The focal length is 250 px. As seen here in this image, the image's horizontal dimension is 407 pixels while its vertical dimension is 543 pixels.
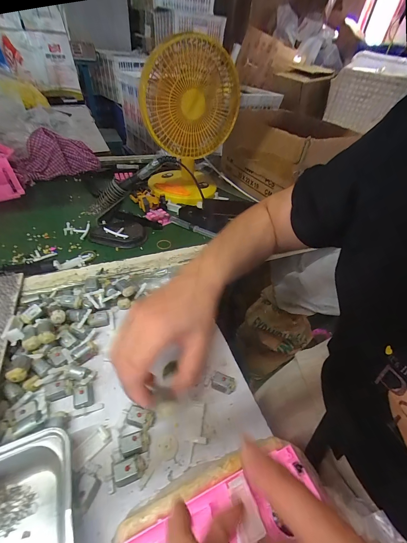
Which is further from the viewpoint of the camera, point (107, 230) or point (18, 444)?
point (107, 230)

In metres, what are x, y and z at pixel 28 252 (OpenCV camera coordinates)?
(-0.331, -0.036, 0.464)

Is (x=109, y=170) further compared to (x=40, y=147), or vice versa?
(x=109, y=170)

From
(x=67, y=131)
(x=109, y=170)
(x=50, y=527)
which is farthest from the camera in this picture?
(x=67, y=131)

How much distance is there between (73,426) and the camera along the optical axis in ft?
0.892

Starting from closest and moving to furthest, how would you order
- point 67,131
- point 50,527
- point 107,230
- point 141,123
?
point 50,527 < point 107,230 < point 67,131 < point 141,123

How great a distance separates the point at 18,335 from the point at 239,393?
0.285 meters

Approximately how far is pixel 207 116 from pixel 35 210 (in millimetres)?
455

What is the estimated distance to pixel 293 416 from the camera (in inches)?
14.38

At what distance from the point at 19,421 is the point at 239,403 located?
24.3 centimetres

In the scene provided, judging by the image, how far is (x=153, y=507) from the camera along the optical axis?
20.4cm

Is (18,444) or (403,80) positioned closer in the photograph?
(18,444)

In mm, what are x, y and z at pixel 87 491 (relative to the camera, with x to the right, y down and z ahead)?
(-106, 201, 224)

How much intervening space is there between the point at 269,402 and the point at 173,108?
610mm

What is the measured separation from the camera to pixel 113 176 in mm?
750

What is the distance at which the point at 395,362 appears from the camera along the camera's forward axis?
0.190 m

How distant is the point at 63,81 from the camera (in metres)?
1.551

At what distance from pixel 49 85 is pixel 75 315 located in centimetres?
187.0

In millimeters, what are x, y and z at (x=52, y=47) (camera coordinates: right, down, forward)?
(-798, -1182, 1297)

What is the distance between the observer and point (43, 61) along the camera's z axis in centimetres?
130.0

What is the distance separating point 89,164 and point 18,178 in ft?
0.616

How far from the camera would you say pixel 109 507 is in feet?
0.751

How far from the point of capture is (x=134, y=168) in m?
0.802
